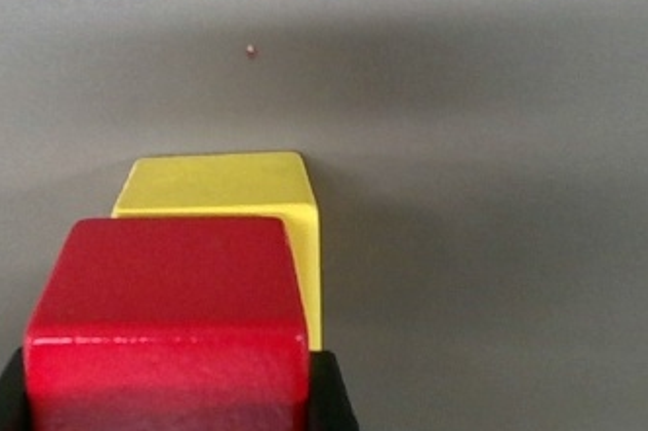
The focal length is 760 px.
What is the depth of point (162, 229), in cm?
16.8
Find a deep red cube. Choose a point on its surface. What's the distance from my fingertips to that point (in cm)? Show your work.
Where the fingertips would meet: at (173, 389), depth ≈ 16.4 cm
Deep red cube: at (164, 330), depth ≈ 13.1 cm
Ahead = object depth − fingertip depth = 13.1 − 16.4 = -3.3 cm
Right of the fingertips ≈ 0.1 cm
Down from the fingertips ≈ -2.3 cm
Distance = √(ahead² + right² + down²) = √((-3.3)² + 0.1² + (-2.3)²) = 4.0 cm
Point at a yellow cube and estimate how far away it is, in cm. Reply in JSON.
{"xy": [223, 194], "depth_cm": 19.2}
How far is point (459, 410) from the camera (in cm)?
24.0
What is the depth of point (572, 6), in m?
0.21
